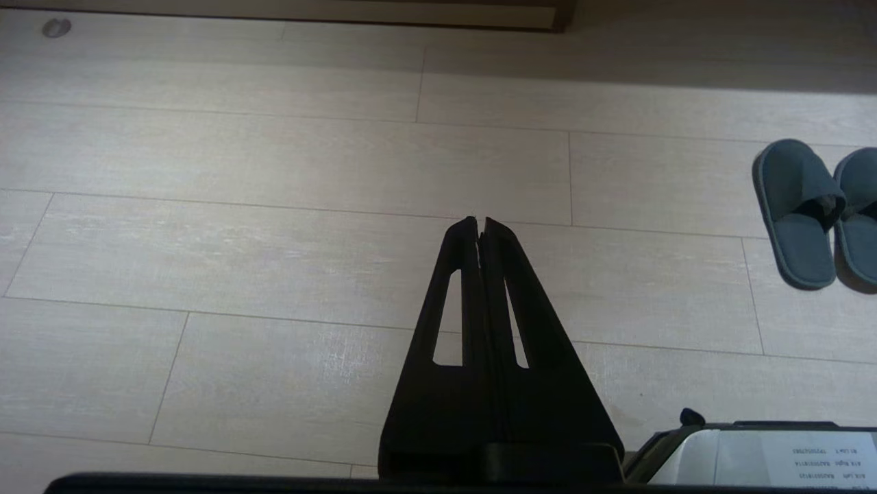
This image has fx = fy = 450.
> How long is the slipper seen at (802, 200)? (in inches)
About 10.2 in.
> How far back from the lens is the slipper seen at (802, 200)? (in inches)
Roughly 27.8 in from the viewpoint.
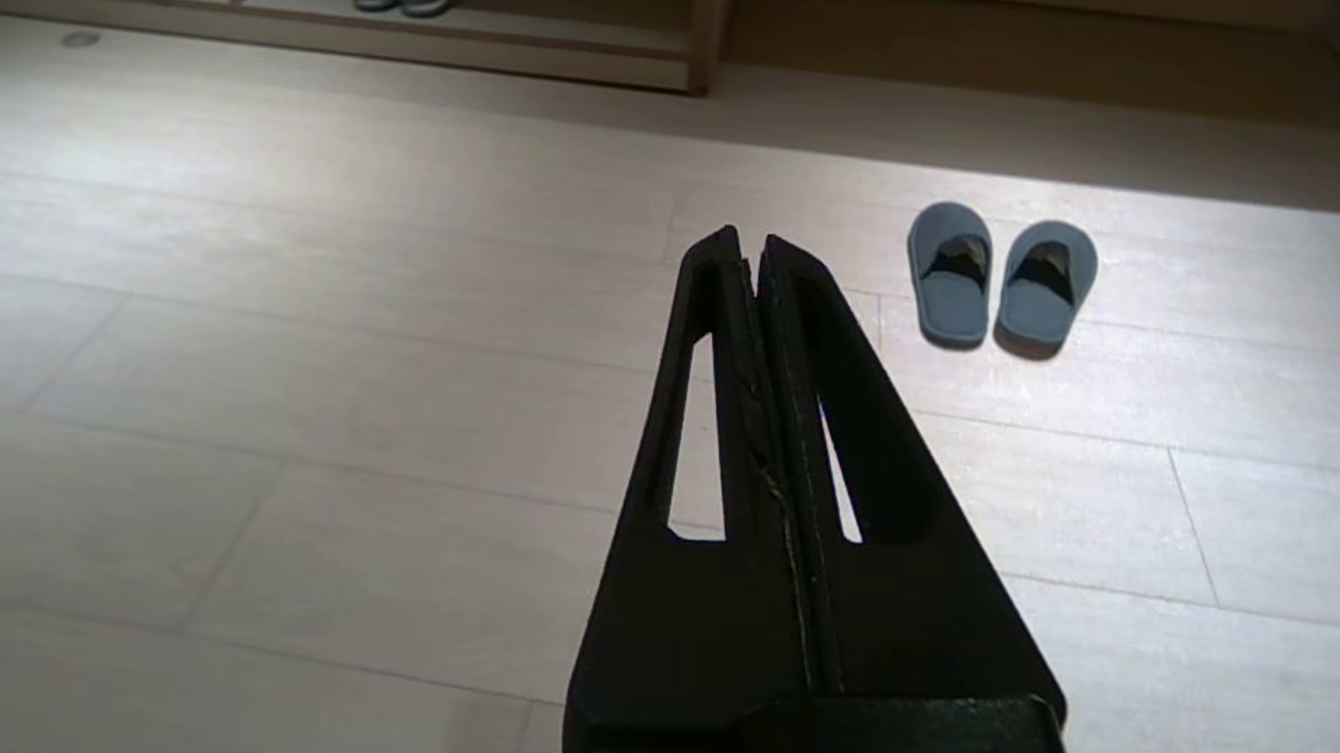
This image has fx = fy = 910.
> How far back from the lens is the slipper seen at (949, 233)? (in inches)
Roughly 46.5 in from the viewpoint.
